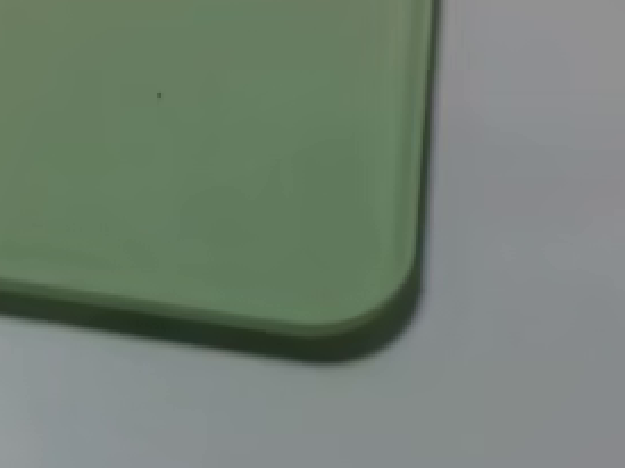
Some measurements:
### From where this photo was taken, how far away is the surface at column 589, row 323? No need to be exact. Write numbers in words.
Four hundred twenty-two millimetres.

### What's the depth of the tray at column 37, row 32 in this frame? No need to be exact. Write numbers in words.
Four hundred fifty-eight millimetres.

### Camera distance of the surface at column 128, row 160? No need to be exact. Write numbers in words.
Four hundred thirty-two millimetres.

